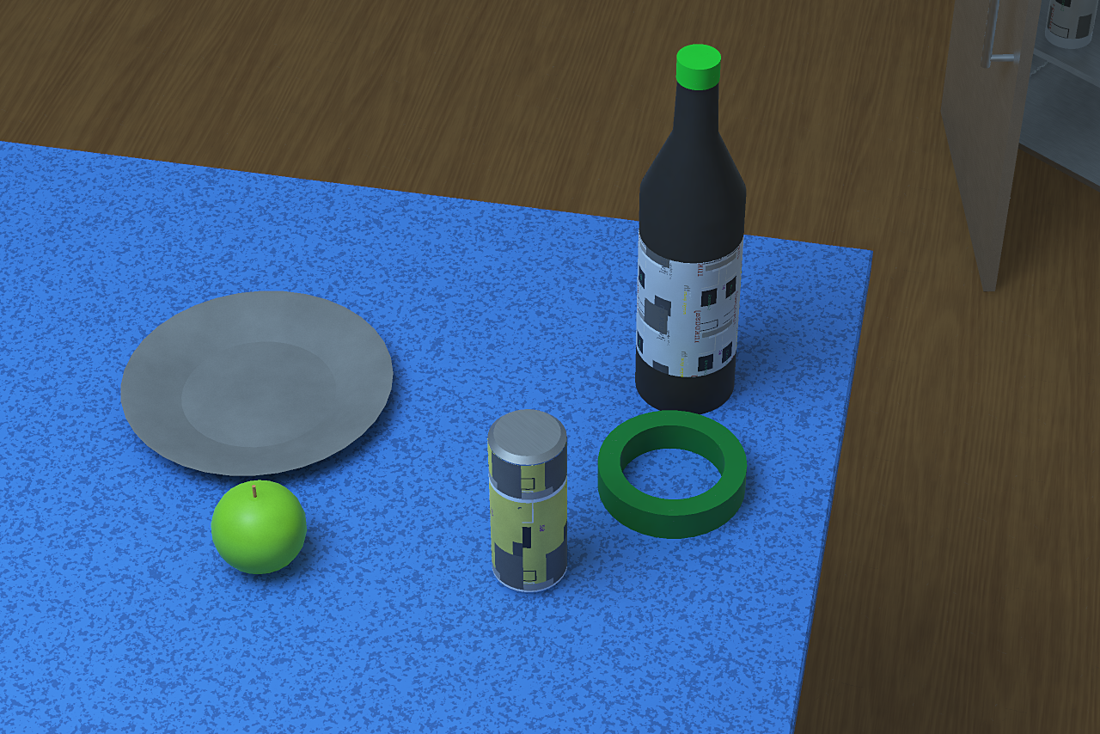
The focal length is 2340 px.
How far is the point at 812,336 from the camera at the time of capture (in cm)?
183.1

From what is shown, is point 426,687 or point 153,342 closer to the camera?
point 426,687

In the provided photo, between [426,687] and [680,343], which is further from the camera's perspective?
[680,343]

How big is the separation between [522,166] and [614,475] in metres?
1.359

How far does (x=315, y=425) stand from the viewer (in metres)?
1.756

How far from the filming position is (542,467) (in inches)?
61.01

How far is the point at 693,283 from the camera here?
5.502ft

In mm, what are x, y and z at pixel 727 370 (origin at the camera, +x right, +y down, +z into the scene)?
(133, 2, 1754)

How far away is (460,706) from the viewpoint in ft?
5.124

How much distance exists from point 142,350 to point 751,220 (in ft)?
4.147

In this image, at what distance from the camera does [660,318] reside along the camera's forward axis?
170.9 cm

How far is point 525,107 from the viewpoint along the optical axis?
3095mm

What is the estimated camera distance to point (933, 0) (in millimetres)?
3272

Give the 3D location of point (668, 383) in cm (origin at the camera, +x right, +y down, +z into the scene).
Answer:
(8.8, 1.2, 174.8)

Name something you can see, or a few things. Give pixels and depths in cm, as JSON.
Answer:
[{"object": "bottle", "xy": [690, 252], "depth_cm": 165.8}, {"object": "can", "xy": [528, 499], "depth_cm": 156.8}]

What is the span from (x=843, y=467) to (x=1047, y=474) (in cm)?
22.4

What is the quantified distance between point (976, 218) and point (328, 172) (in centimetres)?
81.7

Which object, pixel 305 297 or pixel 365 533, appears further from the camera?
pixel 305 297
